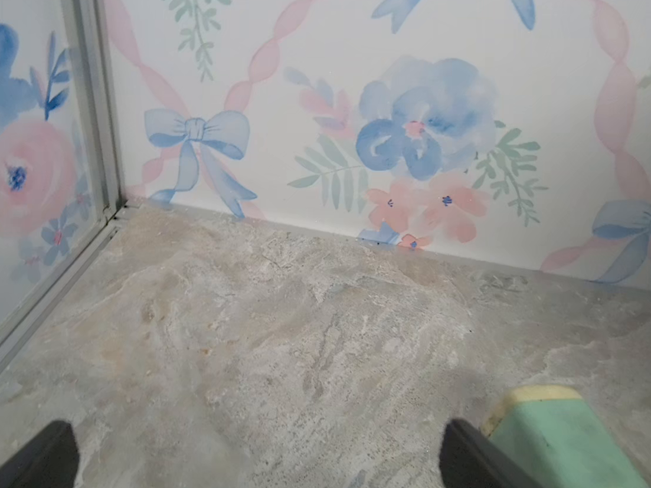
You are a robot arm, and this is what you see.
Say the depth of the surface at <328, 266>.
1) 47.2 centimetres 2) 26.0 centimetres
1)
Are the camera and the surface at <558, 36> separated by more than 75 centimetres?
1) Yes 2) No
2)
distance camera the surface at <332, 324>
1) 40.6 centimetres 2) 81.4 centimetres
1)
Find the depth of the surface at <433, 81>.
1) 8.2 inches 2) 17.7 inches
2)
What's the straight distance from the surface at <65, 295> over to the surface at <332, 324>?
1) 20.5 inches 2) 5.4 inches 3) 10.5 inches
3)
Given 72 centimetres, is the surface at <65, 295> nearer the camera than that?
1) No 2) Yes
2)
